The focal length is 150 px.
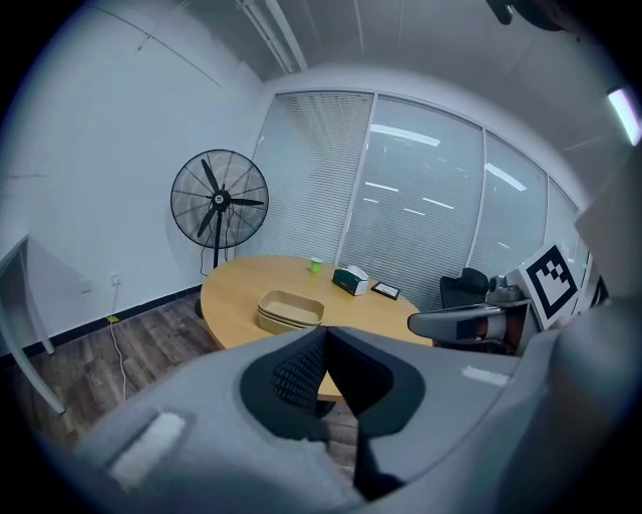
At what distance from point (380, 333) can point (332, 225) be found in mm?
950

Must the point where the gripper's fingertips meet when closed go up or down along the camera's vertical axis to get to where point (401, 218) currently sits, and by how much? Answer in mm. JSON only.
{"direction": "up", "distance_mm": 336}

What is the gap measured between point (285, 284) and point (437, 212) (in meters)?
1.236

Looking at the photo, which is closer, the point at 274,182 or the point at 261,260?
the point at 261,260

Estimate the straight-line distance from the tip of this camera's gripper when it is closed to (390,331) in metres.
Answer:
0.461

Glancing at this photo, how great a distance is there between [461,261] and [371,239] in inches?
32.11

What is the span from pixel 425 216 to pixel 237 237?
5.092ft

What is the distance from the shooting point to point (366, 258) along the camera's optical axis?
1.206m

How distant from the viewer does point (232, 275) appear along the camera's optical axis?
563mm

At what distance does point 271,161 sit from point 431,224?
5.064 ft

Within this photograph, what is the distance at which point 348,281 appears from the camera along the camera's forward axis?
71.0 centimetres

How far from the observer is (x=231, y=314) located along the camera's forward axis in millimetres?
353

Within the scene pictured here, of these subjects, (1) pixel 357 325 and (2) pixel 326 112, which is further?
(2) pixel 326 112

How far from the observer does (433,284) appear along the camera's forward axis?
43.15 inches

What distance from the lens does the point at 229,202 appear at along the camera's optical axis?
1.048 meters

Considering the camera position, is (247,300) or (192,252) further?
(192,252)

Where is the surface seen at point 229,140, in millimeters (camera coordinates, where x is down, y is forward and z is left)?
(-1091, 1103, 901)

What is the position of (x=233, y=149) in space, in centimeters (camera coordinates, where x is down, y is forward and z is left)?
(-101.9, 116.4, 87.5)

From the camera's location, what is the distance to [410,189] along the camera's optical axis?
1.052 meters

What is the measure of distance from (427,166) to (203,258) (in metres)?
2.263

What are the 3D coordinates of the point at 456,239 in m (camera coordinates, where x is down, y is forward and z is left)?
(-0.121, 1.006, -1.093)

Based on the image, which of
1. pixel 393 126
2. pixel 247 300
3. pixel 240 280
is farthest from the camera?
pixel 393 126

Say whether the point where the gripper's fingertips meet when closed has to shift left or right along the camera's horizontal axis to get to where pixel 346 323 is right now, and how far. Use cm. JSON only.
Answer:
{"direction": "right", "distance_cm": 6.6}

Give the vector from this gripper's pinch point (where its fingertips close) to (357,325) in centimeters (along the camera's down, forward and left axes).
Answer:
(17.9, 34.9, -10.2)

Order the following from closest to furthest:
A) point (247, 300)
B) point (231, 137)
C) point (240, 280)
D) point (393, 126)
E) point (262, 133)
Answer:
point (247, 300) → point (240, 280) → point (393, 126) → point (231, 137) → point (262, 133)

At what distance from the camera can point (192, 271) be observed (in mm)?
1265

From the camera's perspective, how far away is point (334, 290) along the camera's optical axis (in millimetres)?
697
